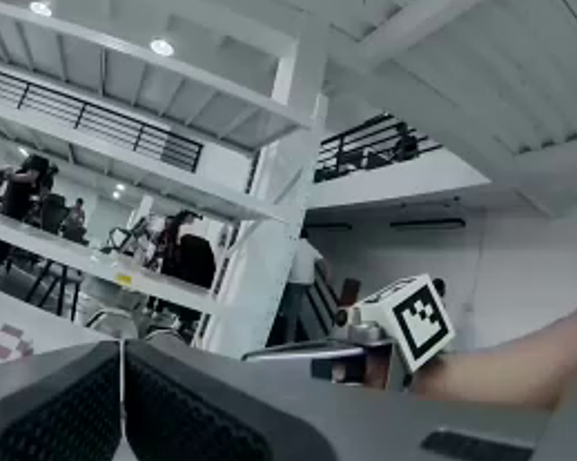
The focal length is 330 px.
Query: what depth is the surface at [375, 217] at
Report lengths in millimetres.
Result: The depth is 5498 millimetres.
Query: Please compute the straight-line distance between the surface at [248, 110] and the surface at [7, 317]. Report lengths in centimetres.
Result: Somewhere around 134.5 centimetres.
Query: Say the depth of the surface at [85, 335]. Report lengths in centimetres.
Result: The depth is 127.4 centimetres.
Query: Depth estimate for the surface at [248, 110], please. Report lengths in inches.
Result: About 58.4 inches.
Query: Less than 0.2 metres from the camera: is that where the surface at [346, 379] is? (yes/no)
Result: no
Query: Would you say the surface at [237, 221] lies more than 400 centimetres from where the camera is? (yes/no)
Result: no
